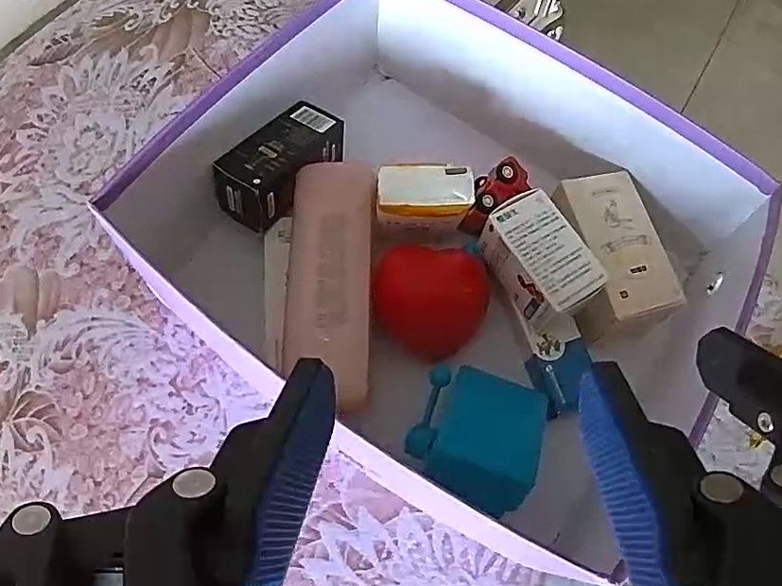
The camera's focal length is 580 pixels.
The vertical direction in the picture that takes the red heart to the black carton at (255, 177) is up.
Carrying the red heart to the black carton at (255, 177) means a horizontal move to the left in the frame.
